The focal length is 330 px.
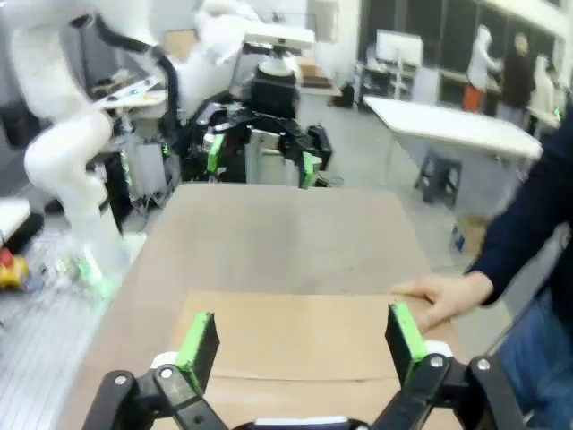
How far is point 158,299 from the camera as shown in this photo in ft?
1.762

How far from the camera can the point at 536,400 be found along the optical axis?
461 millimetres

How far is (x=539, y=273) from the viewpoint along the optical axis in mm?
1624

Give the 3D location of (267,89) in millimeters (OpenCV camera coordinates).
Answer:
(-16, -154, 348)

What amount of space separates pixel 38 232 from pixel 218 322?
0.928 meters

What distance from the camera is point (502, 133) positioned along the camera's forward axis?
145.6cm

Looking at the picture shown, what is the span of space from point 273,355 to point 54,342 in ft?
1.734

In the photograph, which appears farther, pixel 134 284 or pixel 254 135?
pixel 134 284

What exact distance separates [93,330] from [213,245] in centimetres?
32.2

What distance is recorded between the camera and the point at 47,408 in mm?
421

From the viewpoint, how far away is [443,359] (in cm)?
9.3

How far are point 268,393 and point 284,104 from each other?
1.027 ft

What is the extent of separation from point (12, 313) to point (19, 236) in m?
0.406

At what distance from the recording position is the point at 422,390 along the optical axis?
0.081 m

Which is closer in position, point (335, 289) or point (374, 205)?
point (335, 289)

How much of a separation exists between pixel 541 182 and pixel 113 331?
0.708 metres

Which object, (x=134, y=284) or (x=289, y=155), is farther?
(x=134, y=284)

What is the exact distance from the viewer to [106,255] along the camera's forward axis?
2.323ft

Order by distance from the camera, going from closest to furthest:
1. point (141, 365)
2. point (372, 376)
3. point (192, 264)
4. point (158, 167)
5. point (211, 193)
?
point (372, 376) < point (141, 365) < point (192, 264) < point (211, 193) < point (158, 167)

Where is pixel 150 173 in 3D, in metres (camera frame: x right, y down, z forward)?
(-0.883, -0.350, 2.072)

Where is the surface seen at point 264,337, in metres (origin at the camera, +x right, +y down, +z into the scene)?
(-0.020, 0.131, 0.366)

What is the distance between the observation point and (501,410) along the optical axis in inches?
2.57

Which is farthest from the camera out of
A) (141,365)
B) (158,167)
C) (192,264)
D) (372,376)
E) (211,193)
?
(158,167)
